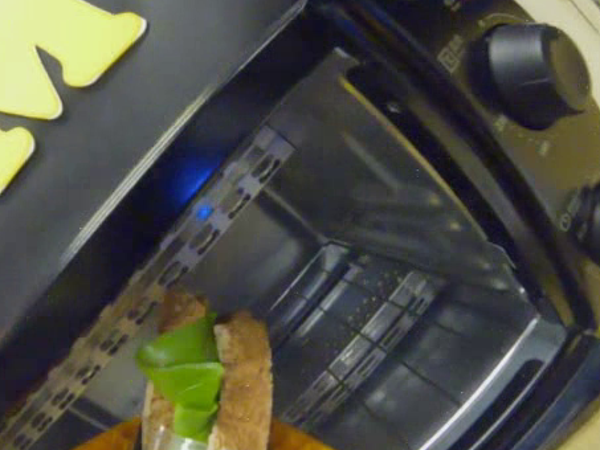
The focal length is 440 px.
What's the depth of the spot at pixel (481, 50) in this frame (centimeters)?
The depth is 10.1 cm.
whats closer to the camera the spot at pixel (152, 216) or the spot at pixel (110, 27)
I'd say the spot at pixel (152, 216).
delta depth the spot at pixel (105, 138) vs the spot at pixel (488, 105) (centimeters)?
by 39.8 cm
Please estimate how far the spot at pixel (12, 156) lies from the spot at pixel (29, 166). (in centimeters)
They're about 3.0 cm apart.
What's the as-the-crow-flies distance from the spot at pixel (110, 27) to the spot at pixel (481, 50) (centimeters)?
Just about 55.5 cm.
